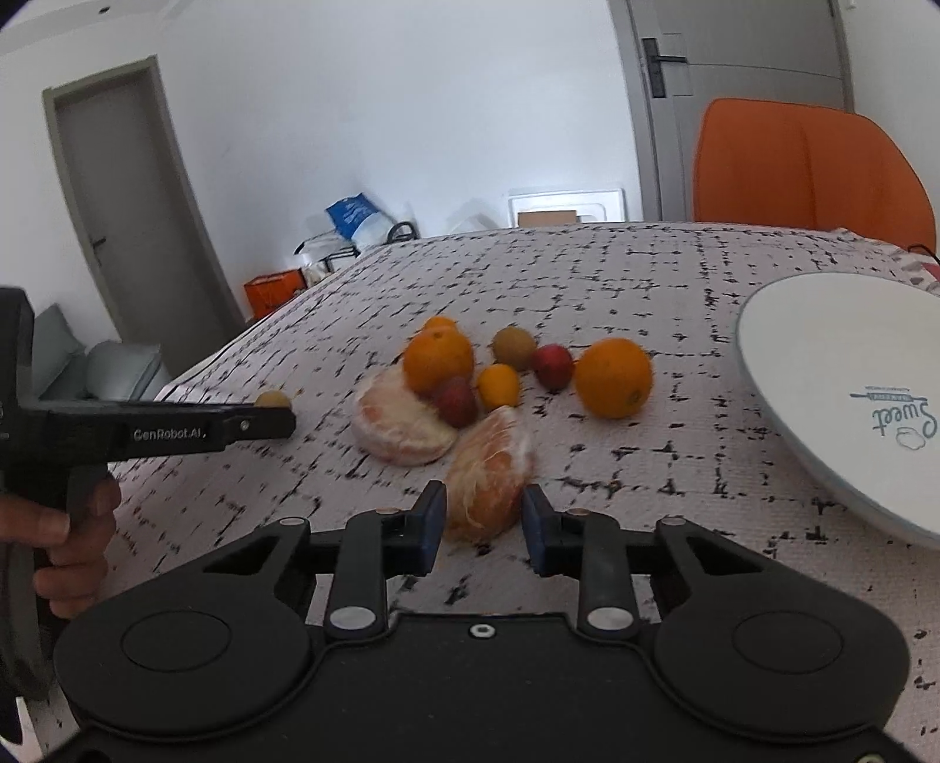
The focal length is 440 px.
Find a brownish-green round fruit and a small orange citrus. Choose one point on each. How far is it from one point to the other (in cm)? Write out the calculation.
Brownish-green round fruit: at (513, 347), depth ≈ 24.8 cm
Small orange citrus: at (498, 385), depth ≈ 22.0 cm
Offset across the image ≈ 2.4 cm
Depth offset = 24.8 - 22.0 = 2.8 cm
Total distance = sqrt(offset across the image^2 + depth offset^2) = sqrt(2.4^2 + 2.8^2) = 3.7 cm
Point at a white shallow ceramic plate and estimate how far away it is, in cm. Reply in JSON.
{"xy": [823, 376], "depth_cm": 18.0}
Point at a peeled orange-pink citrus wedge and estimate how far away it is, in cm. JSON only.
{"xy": [489, 474], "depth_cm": 14.0}
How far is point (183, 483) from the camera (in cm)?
22.8
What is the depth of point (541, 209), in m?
1.651
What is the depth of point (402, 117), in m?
1.619
